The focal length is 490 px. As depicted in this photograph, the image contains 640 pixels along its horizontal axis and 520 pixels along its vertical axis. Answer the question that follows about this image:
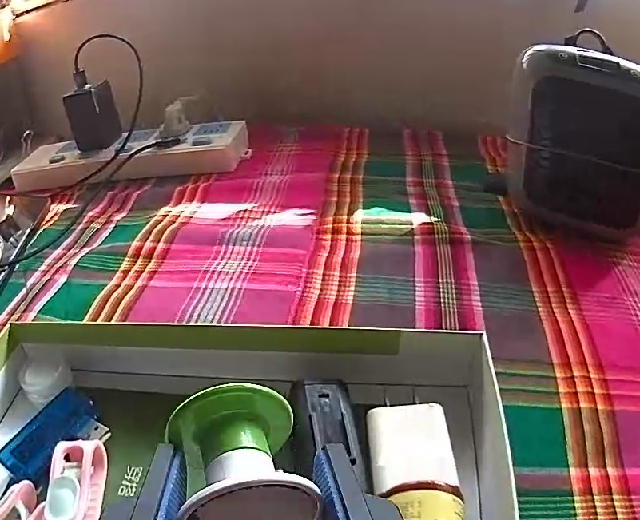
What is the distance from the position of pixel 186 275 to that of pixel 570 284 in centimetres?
24.6

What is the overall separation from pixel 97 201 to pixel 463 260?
0.314 metres

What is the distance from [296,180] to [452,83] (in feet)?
0.722

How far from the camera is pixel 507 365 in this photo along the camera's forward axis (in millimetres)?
235

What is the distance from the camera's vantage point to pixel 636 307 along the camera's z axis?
10.61 inches

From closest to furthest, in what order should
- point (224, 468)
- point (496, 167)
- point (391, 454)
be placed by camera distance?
point (224, 468) < point (391, 454) < point (496, 167)

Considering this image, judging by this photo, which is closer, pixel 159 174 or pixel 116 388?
pixel 116 388

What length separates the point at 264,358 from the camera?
0.218 meters

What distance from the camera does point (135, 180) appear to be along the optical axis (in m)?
0.447

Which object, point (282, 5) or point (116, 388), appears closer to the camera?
point (116, 388)

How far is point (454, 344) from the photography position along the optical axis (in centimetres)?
20.6

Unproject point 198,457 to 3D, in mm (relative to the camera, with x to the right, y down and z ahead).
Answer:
(-29, 48, 111)

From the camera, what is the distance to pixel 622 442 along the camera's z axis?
19.1cm

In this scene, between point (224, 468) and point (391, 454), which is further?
point (391, 454)

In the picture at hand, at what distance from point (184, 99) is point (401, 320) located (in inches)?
13.65

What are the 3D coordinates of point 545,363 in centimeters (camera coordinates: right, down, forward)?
(11.9, 4.9, 23.5)

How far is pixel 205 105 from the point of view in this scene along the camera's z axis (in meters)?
0.515

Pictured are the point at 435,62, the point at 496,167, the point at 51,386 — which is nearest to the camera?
the point at 51,386

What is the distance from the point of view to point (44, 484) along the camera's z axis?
172 mm

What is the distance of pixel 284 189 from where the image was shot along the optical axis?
0.399 meters

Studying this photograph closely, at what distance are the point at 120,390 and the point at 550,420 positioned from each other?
0.695ft

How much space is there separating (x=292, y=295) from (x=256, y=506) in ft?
0.630

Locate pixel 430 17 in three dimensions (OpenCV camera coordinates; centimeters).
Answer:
(12.1, -25.4, 46.2)
